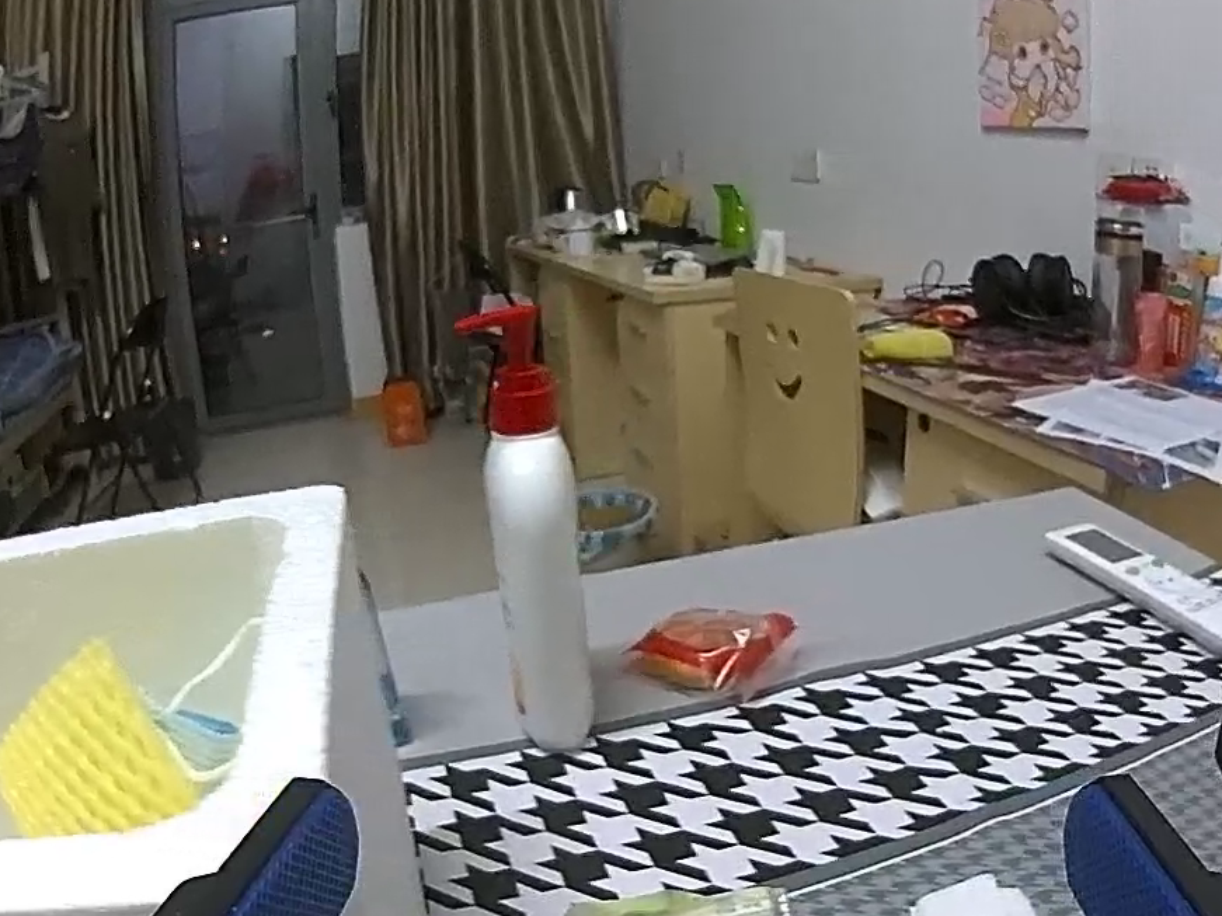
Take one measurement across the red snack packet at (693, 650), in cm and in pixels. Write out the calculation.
Real span ≈ 7.8 cm
Edges: (632, 648), (782, 653)
Span in pixels = √((782 - 632)² + (653 - 648)²) = 150 px
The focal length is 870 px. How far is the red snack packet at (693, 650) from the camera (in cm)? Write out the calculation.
Depth = focal length × real span / span in pixels = 870 × 7.8 / 150 = 45.2 cm
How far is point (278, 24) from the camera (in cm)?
296.0
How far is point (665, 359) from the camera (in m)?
1.862
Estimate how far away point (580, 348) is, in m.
2.596
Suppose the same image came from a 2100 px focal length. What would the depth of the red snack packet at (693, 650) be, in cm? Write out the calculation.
Depth = focal length × real span / span in pixels = 2100 × 7.8 / 150 = 109.2 cm
